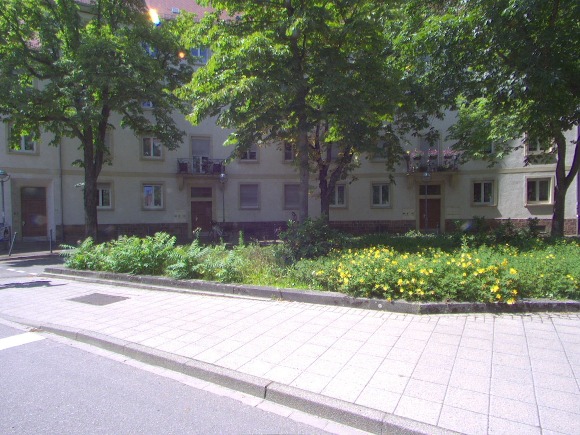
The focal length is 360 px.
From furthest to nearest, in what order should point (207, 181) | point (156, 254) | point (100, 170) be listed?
point (207, 181) > point (100, 170) > point (156, 254)

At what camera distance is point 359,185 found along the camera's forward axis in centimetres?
2460

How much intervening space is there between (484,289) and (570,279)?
48.5 inches

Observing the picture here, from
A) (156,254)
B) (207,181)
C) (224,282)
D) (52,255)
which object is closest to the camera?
(224,282)

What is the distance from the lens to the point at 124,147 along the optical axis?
70.4ft

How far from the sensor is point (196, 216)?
23182 mm

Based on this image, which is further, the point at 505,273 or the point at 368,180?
the point at 368,180

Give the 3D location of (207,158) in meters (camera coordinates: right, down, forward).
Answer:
(-5.53, -3.78, 23.65)

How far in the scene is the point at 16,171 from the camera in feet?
61.6

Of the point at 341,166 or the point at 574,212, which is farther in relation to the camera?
the point at 574,212

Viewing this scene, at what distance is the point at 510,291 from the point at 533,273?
86cm

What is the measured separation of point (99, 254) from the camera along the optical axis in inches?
365

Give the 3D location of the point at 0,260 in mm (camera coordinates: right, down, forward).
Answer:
(-11887, 1686, 13999)

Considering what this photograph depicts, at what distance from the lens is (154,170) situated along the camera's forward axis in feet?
72.6

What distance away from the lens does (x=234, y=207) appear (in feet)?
77.7

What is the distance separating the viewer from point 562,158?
18521 mm

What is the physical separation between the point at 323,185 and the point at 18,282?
611 inches

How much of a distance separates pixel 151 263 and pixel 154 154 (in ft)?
53.0

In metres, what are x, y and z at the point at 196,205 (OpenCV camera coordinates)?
(-6.19, -0.76, 23.25)

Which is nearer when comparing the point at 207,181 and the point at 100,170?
the point at 100,170

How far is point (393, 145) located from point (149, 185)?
48.9ft

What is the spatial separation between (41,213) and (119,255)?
15002mm

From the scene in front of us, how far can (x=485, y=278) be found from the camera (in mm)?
5176
